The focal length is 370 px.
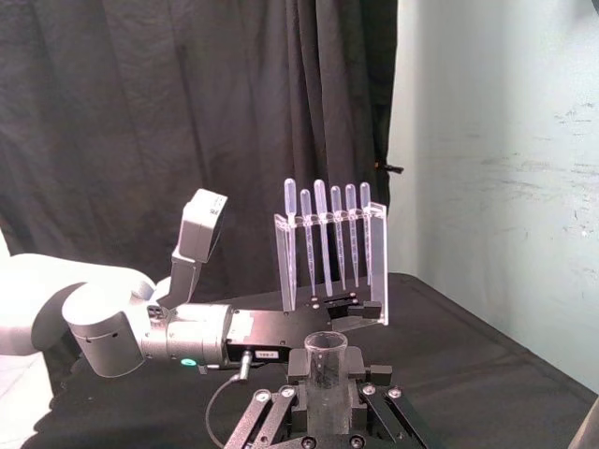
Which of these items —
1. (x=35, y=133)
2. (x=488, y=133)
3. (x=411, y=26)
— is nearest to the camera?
(x=488, y=133)

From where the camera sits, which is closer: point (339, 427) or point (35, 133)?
point (339, 427)

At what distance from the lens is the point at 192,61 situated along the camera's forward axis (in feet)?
3.557

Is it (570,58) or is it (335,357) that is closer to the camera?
(335,357)

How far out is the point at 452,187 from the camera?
107.7cm

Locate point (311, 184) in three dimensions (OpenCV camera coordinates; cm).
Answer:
(2.3, -12.8, 103.8)

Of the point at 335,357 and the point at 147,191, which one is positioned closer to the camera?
the point at 335,357

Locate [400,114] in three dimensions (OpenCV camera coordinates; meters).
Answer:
(0.349, -0.418, 1.323)

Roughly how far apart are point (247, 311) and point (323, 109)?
0.653m

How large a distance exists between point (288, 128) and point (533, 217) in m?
0.670

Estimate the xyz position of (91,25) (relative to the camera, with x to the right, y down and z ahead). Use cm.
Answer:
(-59.3, -57.4, 102.1)

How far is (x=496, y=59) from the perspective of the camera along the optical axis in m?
0.845

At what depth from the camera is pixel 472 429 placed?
370 mm

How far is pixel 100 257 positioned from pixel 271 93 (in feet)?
2.440

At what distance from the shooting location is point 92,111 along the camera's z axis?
1.069 meters

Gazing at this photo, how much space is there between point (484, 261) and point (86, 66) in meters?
1.236

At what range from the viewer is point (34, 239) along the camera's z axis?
3.667 ft

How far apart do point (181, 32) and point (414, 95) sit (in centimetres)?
74.9

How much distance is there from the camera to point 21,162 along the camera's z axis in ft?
3.474

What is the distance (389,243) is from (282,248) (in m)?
1.093

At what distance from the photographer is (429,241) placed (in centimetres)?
124.9

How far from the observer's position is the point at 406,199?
136.6 centimetres

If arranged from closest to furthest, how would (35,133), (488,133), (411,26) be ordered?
(488,133)
(35,133)
(411,26)
